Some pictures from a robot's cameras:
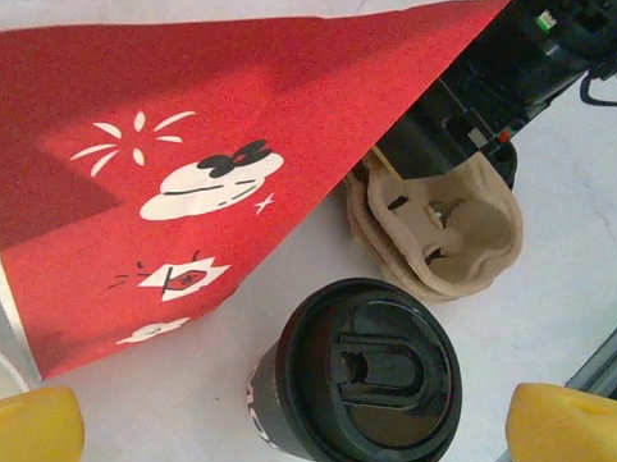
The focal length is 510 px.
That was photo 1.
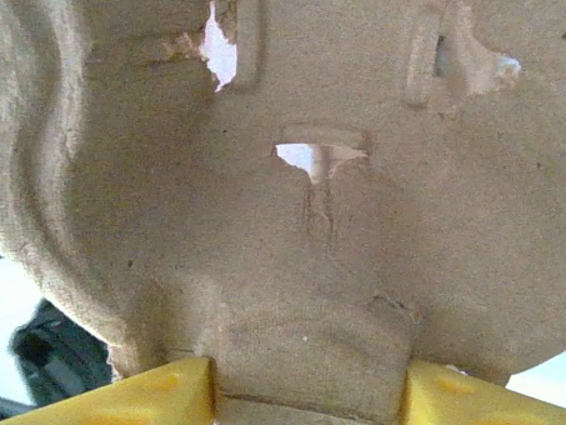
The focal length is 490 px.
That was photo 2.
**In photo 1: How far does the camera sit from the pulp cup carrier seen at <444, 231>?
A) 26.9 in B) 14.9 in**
B

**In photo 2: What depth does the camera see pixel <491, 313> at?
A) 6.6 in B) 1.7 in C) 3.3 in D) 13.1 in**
C

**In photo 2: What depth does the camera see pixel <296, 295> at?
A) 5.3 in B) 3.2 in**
B

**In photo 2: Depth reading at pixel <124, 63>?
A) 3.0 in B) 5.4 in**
A

